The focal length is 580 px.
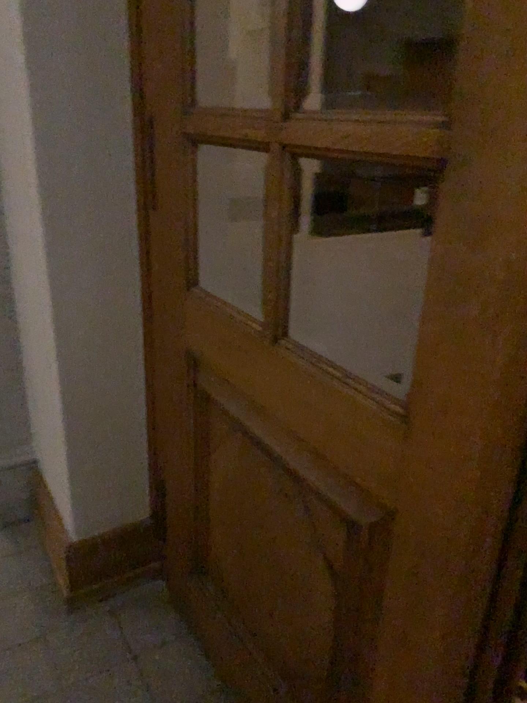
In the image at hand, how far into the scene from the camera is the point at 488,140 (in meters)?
0.61

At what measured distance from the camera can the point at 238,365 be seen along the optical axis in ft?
3.88

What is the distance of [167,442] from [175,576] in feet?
1.46

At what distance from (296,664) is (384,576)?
0.46 meters

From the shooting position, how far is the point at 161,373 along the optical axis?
1.60m

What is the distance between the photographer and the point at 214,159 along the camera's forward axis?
162cm

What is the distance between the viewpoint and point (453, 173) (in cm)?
67

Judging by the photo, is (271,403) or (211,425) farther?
(211,425)

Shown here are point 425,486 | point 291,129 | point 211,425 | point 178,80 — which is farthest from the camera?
point 211,425

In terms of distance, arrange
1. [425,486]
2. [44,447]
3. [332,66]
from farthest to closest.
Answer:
[332,66]
[44,447]
[425,486]

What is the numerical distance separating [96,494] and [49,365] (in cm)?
42

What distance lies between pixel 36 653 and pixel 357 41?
8.15ft

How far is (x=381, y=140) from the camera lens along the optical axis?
748mm

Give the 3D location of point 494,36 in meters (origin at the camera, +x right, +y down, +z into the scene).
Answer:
(0.23, -0.31, 0.58)

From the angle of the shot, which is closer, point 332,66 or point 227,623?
point 227,623

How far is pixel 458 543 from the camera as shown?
74 centimetres

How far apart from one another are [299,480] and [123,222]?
2.79ft

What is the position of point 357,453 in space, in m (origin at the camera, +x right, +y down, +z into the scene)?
(0.15, 0.17, 0.89)

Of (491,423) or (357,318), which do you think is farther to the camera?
(357,318)

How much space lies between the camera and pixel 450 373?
0.70 metres

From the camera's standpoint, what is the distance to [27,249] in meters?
1.72

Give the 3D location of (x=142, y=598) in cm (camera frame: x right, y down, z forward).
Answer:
(-38, 80, 183)

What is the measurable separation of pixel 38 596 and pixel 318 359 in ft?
4.58
